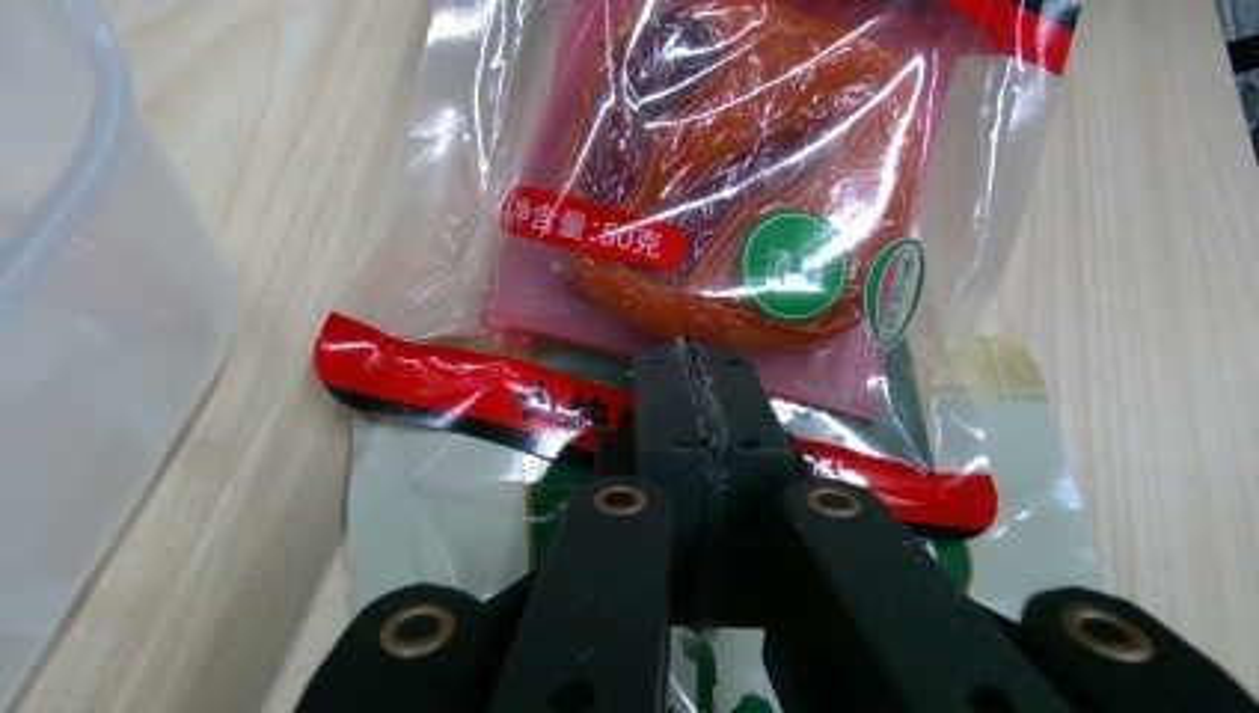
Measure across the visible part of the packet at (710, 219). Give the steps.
Physical span ≈ 12.6 cm
Edges: (408, 170), (1003, 267)
Span in pixels = √((1003 - 408)² + (267 - 170)²) = 603 px
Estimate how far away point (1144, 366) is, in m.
0.132
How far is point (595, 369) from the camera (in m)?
0.092
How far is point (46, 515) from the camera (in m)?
0.082
